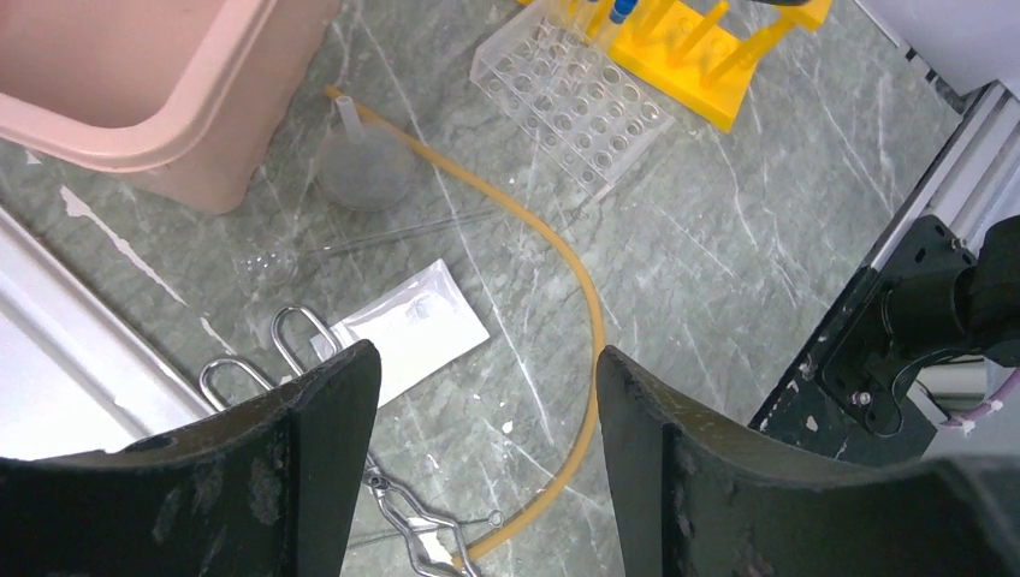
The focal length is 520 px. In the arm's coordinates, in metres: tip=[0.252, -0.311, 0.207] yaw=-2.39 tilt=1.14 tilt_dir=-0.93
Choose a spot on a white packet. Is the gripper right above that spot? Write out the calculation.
White packet: pixel (419, 323)
Where the gripper would land: (428, 387)
Offset right in the image ≈ -0.009 m
Offset up in the image ≈ 0.039 m
Image right, in the arm's axes = (cos(yaw), sin(yaw)) = (cos(-2.39), sin(-2.39)) = (-0.731, -0.683)
Image up, in the arm's axes = (-sin(yaw), cos(yaw)) = (0.683, -0.731)
Move = offset right × image right + offset up × image up = -0.009 × (-0.731, -0.683) + 0.039 × (0.683, -0.731) = (0.033, -0.022) m
Target = tip + move = (0.252, -0.311) + (0.033, -0.022) = (0.285, -0.333) m
Distance to move = √(0.033² + (-0.022)²) = 0.040 m
Lined up (within 0.02 m)? 0.040 ≥ 0.02, so no
